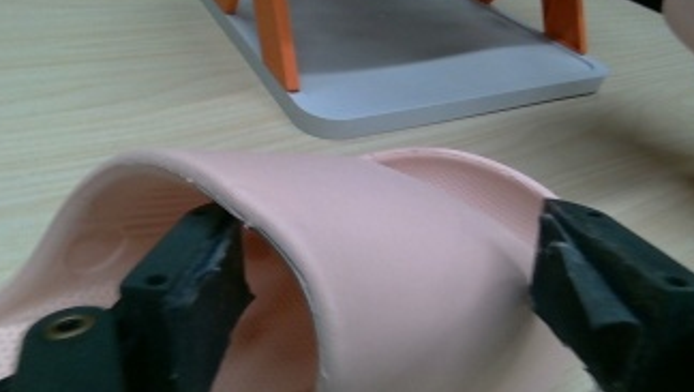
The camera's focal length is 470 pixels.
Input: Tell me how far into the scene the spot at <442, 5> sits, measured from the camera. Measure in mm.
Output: 397
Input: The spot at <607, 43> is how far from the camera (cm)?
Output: 42.4
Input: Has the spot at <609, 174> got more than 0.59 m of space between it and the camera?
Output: no
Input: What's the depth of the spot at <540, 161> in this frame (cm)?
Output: 25.5
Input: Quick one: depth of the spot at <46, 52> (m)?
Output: 0.268
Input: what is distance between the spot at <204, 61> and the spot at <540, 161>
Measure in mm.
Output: 206
